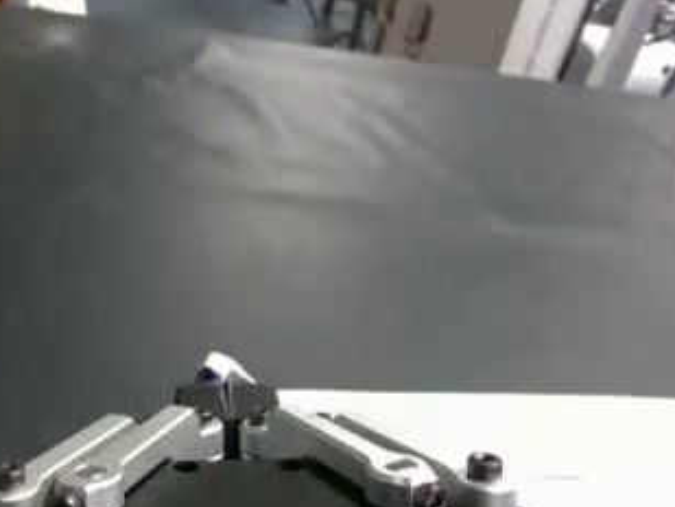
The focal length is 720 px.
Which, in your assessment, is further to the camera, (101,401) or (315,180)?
(315,180)

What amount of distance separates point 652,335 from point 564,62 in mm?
1169

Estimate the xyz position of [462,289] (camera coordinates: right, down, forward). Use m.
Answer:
(0.049, 0.015, 0.314)

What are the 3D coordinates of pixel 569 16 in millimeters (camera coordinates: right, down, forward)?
(391, -411, 1322)

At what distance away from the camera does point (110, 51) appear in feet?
1.394

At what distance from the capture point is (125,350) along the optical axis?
24.0 cm

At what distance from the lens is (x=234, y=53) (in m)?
0.463

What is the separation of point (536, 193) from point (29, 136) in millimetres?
260

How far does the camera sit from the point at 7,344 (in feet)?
0.749

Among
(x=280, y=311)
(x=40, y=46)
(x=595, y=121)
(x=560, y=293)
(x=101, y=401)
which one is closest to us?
(x=101, y=401)

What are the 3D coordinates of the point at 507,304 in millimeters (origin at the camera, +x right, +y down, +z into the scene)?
(67, 21, 313)

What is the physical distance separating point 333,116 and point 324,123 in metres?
0.012

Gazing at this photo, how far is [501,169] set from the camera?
0.410 metres

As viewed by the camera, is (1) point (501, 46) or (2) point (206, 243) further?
(1) point (501, 46)

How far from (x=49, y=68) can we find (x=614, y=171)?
0.328 meters

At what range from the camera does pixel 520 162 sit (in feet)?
1.386

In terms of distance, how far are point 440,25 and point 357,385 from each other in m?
1.493

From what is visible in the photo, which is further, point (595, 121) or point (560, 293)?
point (595, 121)

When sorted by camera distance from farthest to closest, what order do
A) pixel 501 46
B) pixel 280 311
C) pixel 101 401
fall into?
pixel 501 46, pixel 280 311, pixel 101 401

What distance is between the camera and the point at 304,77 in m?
0.454

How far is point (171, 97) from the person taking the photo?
394mm

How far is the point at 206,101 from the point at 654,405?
258mm

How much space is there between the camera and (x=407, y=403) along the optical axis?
0.839 ft
